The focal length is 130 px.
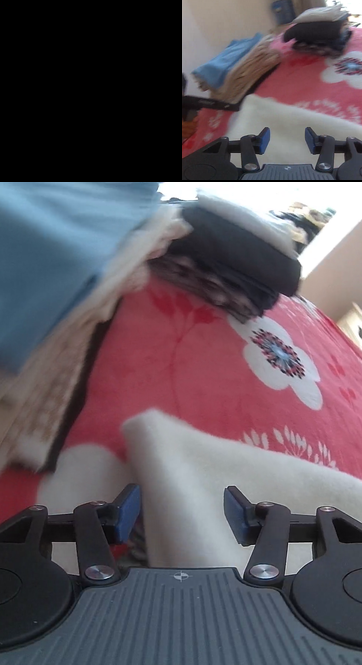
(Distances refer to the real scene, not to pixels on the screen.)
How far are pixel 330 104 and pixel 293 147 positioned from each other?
0.154 metres

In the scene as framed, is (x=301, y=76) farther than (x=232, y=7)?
No

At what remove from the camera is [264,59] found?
491 millimetres

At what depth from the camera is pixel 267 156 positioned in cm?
25.4

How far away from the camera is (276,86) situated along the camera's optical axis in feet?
1.487

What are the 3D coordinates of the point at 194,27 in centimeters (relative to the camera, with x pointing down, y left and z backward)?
(-64.1, 79.7, -97.7)

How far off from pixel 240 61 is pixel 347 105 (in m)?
0.359

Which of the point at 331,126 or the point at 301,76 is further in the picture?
the point at 301,76

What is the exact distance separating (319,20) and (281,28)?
1438 mm

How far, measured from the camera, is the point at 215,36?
118.2 centimetres

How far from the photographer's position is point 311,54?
1.763 ft

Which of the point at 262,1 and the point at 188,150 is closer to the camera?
the point at 188,150

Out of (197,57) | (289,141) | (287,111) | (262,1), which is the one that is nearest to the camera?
(289,141)

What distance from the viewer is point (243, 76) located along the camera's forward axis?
447 millimetres

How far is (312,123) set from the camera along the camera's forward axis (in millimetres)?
259

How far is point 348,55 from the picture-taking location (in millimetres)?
444

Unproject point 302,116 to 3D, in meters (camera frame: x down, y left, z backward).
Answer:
(0.060, -0.069, -0.282)

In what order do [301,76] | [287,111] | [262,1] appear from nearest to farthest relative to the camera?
[287,111] < [301,76] < [262,1]

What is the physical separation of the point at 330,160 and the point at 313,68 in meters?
0.435

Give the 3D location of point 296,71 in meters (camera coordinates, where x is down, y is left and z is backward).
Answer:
(-0.071, -0.095, -0.475)

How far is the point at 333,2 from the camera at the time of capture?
1.560 m

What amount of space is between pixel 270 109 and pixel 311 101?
0.116 m

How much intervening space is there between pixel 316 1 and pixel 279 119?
173.5cm
